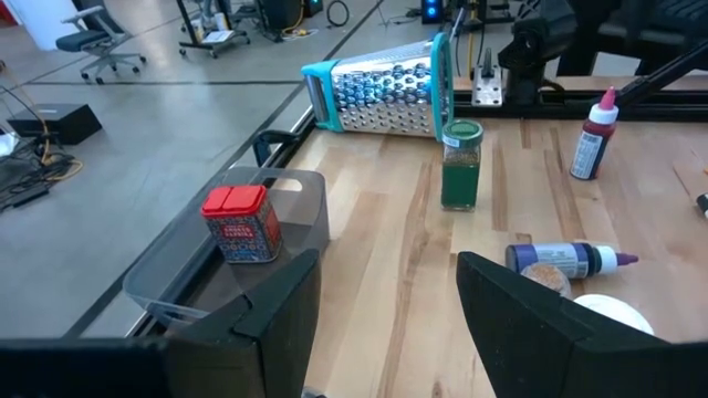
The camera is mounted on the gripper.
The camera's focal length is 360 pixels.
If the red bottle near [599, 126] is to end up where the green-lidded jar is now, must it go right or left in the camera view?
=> Left.
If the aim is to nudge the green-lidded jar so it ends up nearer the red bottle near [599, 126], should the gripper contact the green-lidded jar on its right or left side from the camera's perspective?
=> Left.
